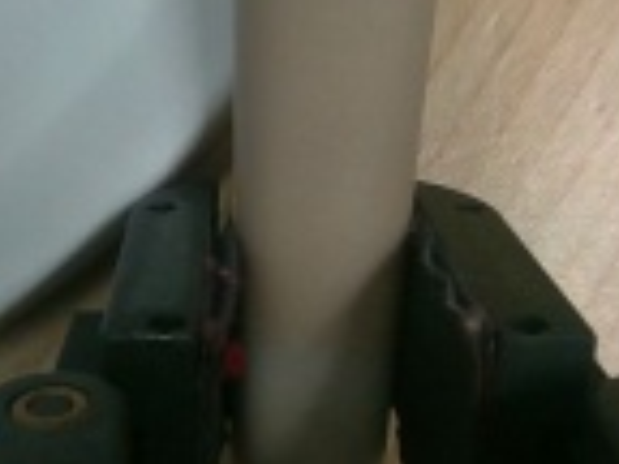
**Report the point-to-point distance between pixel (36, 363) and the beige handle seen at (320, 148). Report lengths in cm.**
5.0 centimeters

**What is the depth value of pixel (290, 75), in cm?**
7.8 centimeters

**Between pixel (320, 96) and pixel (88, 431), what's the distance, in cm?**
3.3 centimeters

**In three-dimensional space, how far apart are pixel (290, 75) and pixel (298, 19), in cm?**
0.5 centimeters

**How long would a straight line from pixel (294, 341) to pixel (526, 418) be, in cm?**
2.3 centimeters

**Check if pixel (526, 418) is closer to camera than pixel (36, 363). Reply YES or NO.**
YES

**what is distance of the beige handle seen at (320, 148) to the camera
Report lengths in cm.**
8.0 centimeters

